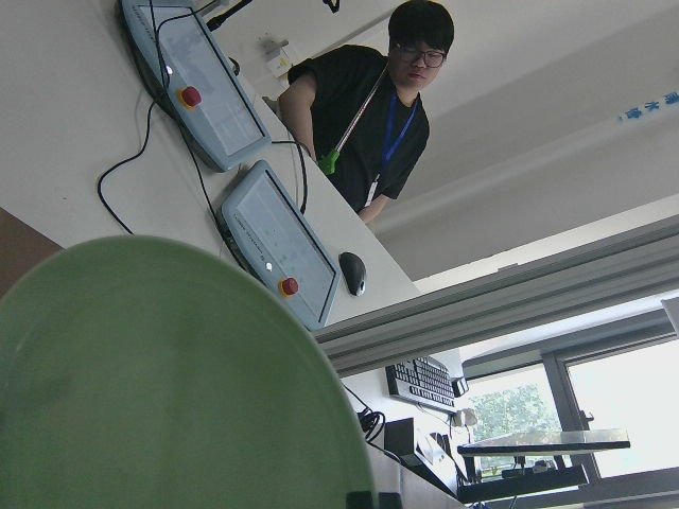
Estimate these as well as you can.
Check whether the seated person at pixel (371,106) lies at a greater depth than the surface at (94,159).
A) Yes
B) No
A)
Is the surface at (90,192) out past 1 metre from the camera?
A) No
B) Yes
A)
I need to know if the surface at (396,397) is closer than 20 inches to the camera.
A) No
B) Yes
A)
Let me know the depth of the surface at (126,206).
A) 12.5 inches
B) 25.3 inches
B)
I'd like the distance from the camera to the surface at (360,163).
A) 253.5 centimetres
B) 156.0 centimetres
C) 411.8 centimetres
B)
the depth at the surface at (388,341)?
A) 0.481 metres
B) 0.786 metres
A)
